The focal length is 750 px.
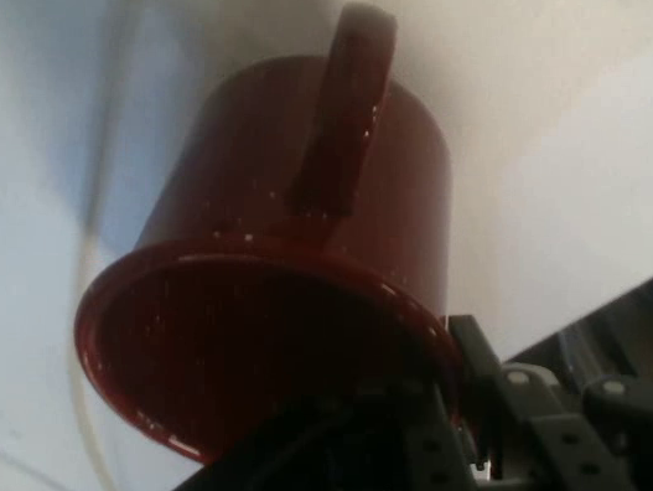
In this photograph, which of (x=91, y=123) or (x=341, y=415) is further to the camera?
(x=91, y=123)

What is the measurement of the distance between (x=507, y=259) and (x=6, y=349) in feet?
0.63

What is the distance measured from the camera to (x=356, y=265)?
14.2cm

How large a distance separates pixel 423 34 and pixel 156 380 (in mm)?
129

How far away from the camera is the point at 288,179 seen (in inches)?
6.20

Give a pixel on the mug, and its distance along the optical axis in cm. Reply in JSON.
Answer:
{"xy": [280, 310], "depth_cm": 22.4}

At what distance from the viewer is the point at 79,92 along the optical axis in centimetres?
23.7

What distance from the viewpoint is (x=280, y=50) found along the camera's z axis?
23.2 centimetres

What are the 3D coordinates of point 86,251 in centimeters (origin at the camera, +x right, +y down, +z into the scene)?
(-8.6, 0.2, 26.7)

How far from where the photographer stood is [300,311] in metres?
0.22

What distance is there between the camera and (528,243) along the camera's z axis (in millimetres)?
271

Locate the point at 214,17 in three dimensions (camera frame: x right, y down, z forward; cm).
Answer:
(-3.4, -6.9, 22.7)

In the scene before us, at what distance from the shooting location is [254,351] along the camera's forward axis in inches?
8.60

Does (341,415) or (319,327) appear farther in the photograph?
(319,327)

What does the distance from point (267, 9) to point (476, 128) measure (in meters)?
0.08

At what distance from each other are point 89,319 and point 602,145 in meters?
0.17

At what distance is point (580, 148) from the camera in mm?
252

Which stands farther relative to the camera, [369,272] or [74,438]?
[74,438]
